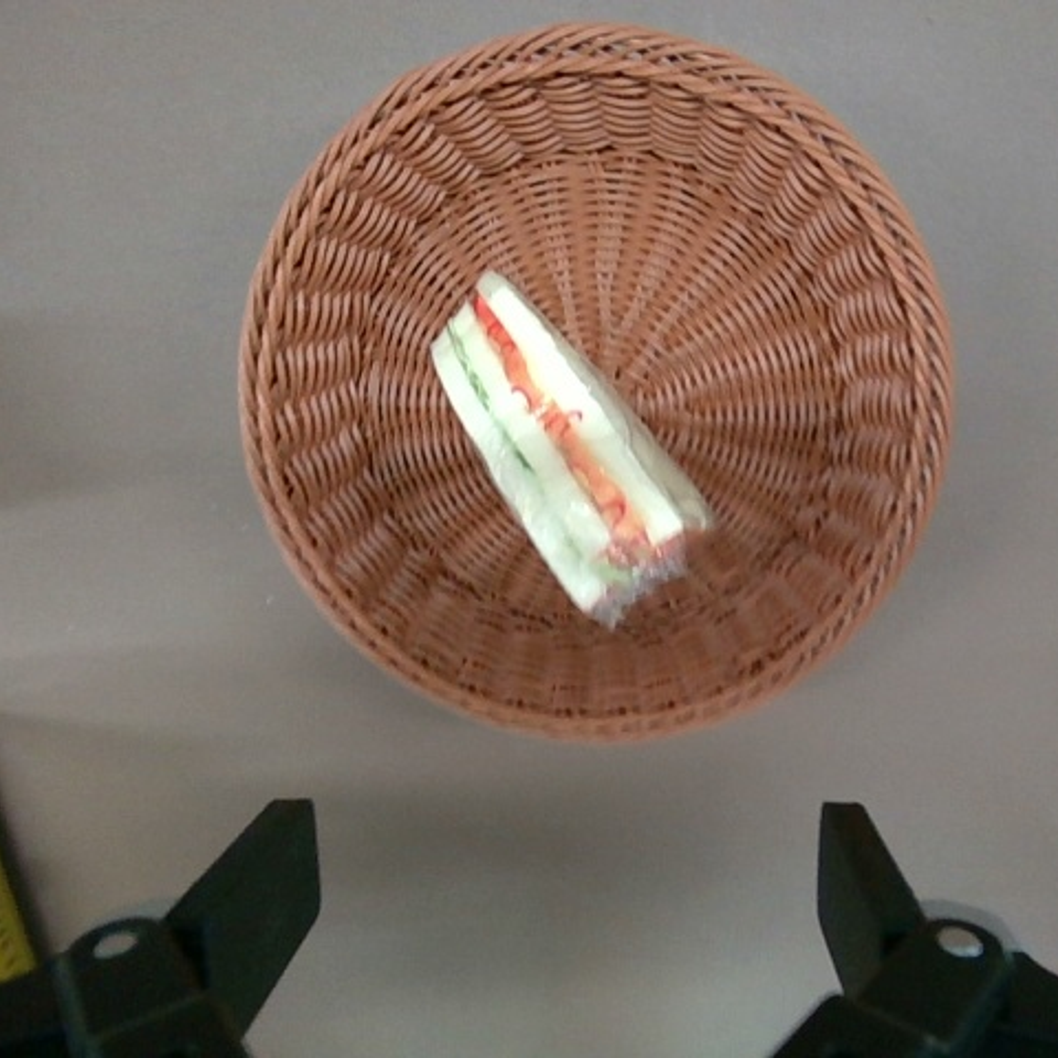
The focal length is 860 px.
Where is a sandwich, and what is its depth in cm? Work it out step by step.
Pixel: (569, 472)
Opposite edges: (501, 488), (615, 394)
Span in the image = sqrt((615 - 501)**2 + (488 - 394)**2) = 148 px
Physical span ~ 5.5 cm
Distance from the camera = focal length * physical span / span in the image = 860 * 5.5 / 148 = 32.0 cm
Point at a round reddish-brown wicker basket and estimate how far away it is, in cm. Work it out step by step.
Pixel: (854, 265)
Opposite edges: (241, 382), (951, 382)
Span in the image = 951 - 241 = 710 px
Physical span ~ 28.7 cm
Distance from the camera = focal length * physical span / span in the image = 860 * 28.7 / 710 = 34.8 cm
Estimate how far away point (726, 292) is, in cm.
37.5
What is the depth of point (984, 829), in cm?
47.9
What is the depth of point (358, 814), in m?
0.47
